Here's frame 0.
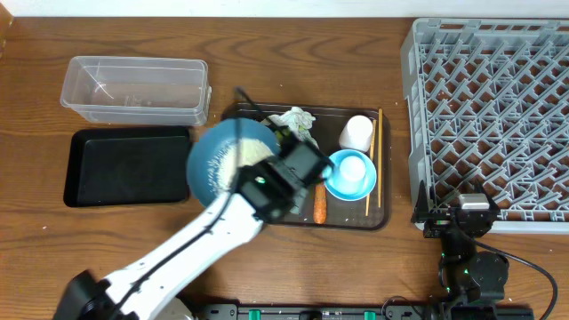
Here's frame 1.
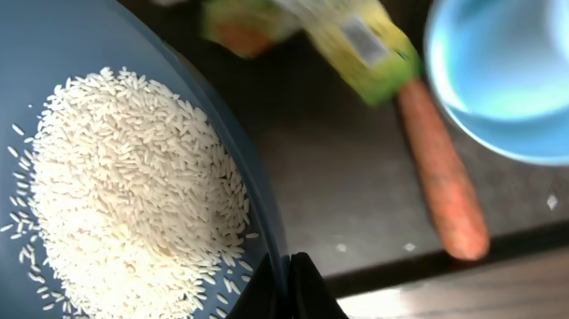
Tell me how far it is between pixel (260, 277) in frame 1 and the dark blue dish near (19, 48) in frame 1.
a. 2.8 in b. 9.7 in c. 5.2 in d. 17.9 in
c.
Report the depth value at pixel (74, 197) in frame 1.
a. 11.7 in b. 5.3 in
b.
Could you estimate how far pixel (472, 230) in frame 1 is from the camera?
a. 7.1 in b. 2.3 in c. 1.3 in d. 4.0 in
a.
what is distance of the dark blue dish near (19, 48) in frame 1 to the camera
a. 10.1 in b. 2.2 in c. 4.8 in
c.
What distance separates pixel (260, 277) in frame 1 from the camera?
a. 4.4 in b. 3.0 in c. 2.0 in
b.
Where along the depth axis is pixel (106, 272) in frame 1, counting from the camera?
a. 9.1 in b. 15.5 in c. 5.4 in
c.
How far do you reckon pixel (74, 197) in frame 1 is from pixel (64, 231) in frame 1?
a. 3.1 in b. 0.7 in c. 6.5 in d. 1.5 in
b.
